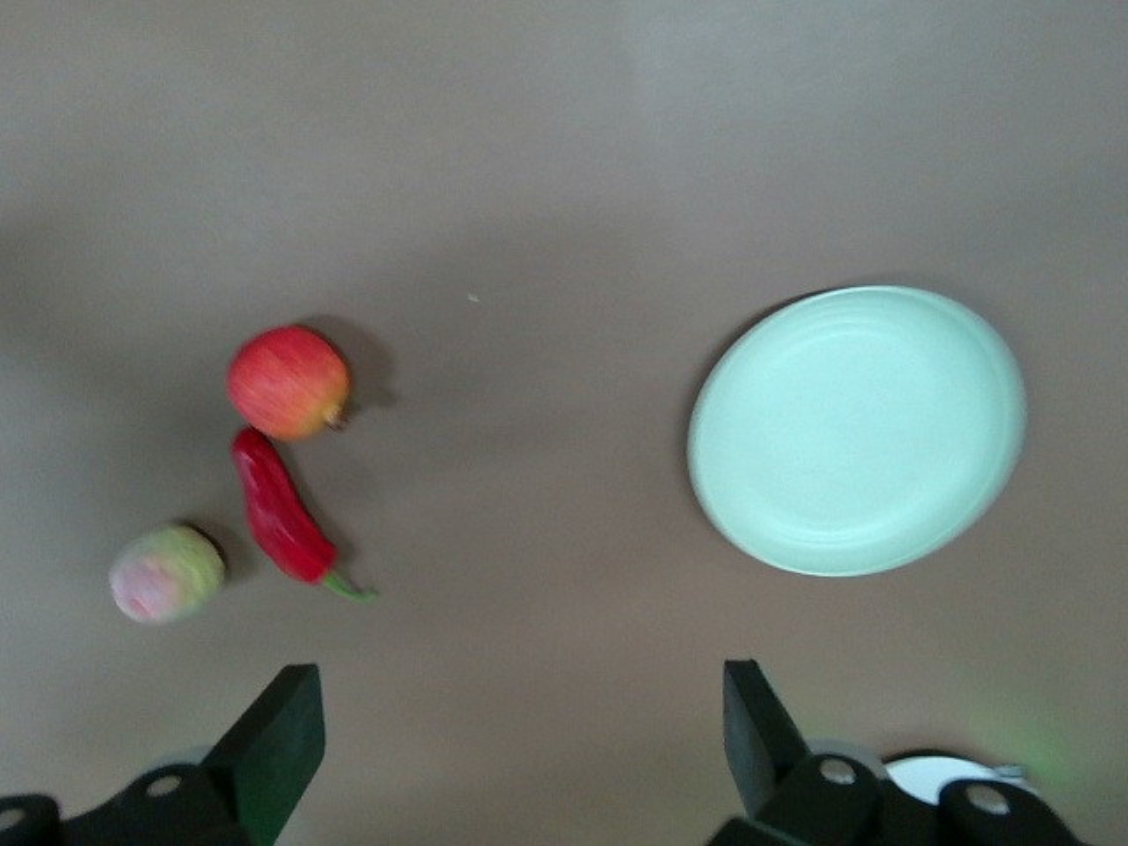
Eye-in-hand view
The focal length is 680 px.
Q: If you pull the red fruit at [288, 378] toward the centre of the photo, on which side of it are you, left or right?
A: right
Q: Which way should the camera pan to push the pale green plate at [855, 427] out of the frame as quickly as possible: right or left?
A: left
